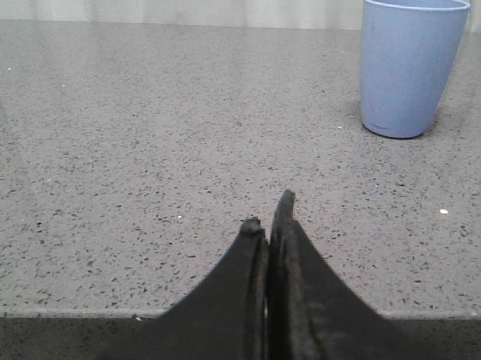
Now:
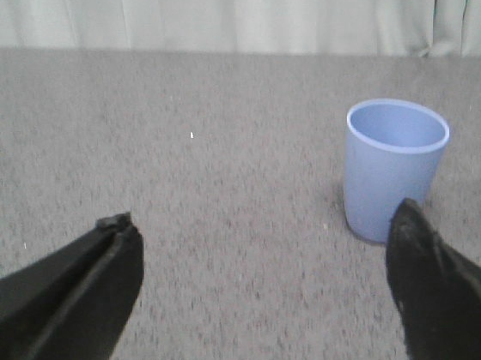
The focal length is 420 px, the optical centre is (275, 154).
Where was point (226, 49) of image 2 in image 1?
[236, 22]
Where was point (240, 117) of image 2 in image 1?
[250, 62]
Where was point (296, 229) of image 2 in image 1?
[310, 128]
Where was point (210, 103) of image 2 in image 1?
[220, 54]
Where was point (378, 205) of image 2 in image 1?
[397, 83]
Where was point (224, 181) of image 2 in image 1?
[234, 99]
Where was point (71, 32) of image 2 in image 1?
[85, 3]
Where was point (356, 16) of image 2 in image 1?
out of view
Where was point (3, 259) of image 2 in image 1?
[2, 140]
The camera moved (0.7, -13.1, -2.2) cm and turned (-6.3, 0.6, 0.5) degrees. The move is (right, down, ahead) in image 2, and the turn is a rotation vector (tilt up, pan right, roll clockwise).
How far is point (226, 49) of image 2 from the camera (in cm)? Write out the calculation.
In image 1: (236, 22)
Lens distortion: small
With the camera's turn undone = (236, 22) rotated by (6.3, -0.6, -0.5) degrees = (228, -31)
Shift in y = -31 - 49 = -80 px
Pixels from centre = -31 - 154 = -185 px
Depth = (focal length · move down - pixels from centre · move ahead) / shift = (420 · (-13.1) - (-185) · (-2.2)) / (-80) = (-5502 - 407) / (-80) = -5909 / (-80) = 73.9 cm
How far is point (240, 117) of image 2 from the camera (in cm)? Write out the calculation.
In image 1: (250, 62)
Lens distortion: small
With the camera's turn undone = (250, 62) rotated by (6.3, -0.6, -0.5) degrees = (244, 12)
Shift in y = 12 - 117 = -105 px
Pixels from centre = 12 - 154 = -142 px
Depth = (focal length · move down - pixels from centre · move ahead) / shift = (420 · (-13.1) - (-142) · (-2.2)) / (-105) = (-5502 - 312.4) / (-105) = -5814.4 / (-105) = 55.4 cm
